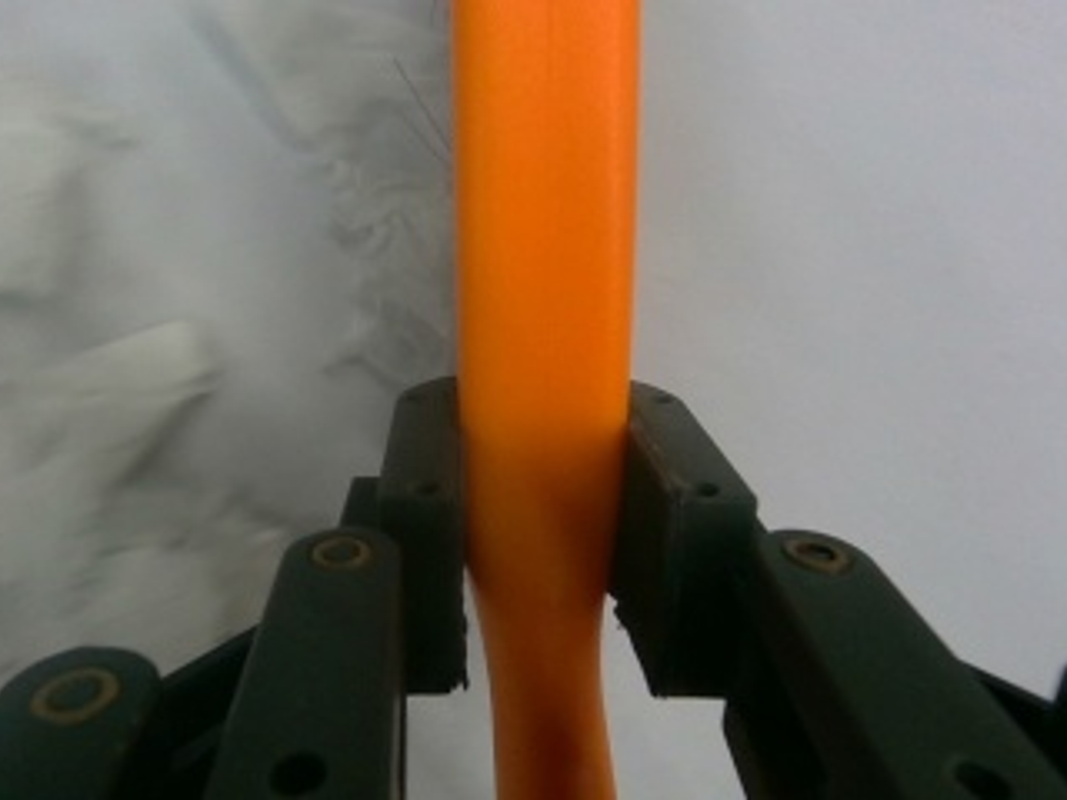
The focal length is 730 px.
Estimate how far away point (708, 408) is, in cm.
16.7
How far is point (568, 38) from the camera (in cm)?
7.8
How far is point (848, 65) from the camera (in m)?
0.173
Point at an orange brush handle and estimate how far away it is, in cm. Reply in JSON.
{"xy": [545, 51], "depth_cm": 7.8}
